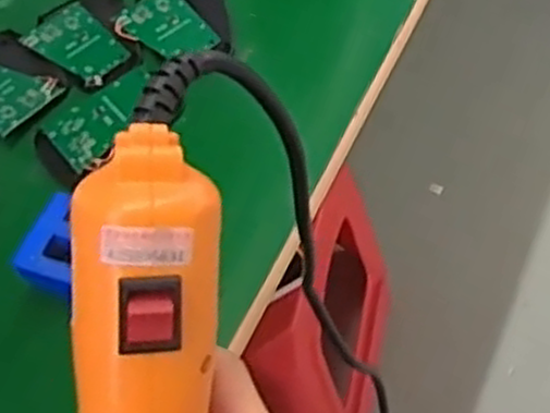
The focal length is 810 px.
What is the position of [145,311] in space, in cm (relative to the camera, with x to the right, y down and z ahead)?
(-3.3, 2.6, 21.6)

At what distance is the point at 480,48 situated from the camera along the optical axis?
142.5 centimetres

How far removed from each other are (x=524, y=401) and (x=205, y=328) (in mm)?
1019

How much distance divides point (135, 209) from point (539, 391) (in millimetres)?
1056

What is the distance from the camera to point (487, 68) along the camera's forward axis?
4.598 ft

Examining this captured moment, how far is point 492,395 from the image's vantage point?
3.779 feet

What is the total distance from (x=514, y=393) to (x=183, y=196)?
1029mm

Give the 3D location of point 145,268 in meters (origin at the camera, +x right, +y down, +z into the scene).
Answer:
(-0.033, 0.016, 0.219)

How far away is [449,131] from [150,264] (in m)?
1.19

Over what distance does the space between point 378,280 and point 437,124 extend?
0.33 meters

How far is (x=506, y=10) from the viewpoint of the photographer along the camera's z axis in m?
1.49

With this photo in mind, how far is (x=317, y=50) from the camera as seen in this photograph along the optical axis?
94.2 centimetres

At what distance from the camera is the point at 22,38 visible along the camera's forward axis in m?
0.61

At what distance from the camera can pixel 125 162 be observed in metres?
0.22

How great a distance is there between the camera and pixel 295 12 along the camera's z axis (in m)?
0.92

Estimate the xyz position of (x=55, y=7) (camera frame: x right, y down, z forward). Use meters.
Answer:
(-0.171, -0.156, 0.643)

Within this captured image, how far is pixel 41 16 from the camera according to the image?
2.044 ft

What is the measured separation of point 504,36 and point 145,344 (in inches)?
53.55

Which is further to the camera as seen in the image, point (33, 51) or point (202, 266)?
point (33, 51)
